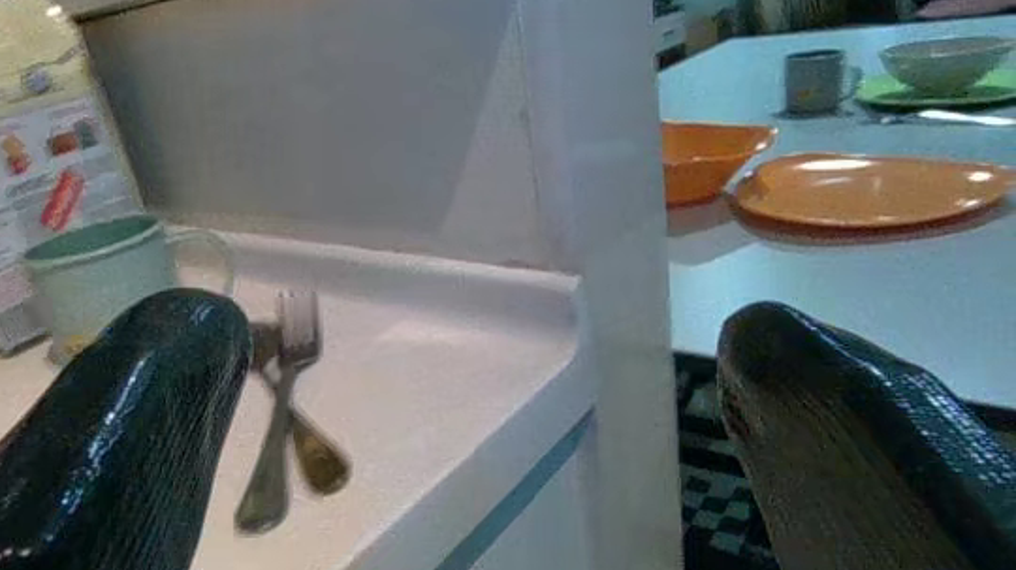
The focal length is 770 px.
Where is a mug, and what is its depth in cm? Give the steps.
Location: (817, 87)
Opposite edges: (823, 51), (823, 111)
Size in the image = 111 - 51 = 60 px
Physical size ≈ 7.9 cm
Distance = focal length × physical size / size in the image = 770 × 7.9 / 60 = 101.4 cm
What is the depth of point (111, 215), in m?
0.535
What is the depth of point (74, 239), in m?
0.457
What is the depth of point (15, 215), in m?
0.486
